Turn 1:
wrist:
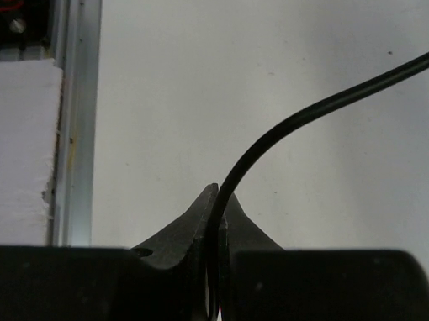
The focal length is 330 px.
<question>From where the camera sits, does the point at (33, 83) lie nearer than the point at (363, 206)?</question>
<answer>no</answer>
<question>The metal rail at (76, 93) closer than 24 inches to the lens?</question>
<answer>yes</answer>
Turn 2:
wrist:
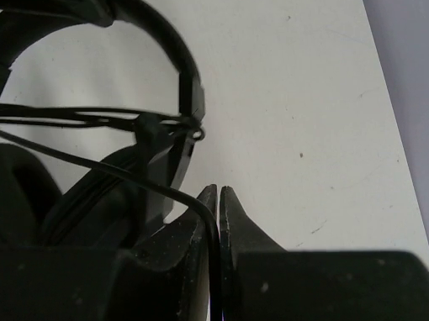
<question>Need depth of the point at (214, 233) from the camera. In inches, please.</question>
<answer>Somewhere near 3.6 inches.</answer>
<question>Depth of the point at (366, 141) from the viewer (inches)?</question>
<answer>The depth is 20.7 inches.</answer>
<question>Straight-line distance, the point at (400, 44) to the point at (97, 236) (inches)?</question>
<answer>Approximately 21.7 inches.</answer>
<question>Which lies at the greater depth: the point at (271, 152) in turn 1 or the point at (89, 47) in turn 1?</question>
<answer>That would be the point at (89, 47) in turn 1.</answer>
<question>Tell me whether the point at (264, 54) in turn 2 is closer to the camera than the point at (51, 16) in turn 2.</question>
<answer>no</answer>
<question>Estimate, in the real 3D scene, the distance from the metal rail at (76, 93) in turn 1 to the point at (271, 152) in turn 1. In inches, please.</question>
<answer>They're about 9.3 inches apart.</answer>
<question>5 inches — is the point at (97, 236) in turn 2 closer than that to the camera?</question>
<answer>no</answer>
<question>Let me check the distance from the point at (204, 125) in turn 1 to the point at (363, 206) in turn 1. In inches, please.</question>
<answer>It's about 7.4 inches.</answer>
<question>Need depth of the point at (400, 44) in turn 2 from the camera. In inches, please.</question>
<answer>About 20.5 inches from the camera.</answer>
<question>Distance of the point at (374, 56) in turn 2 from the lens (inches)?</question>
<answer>Approximately 21.5 inches.</answer>
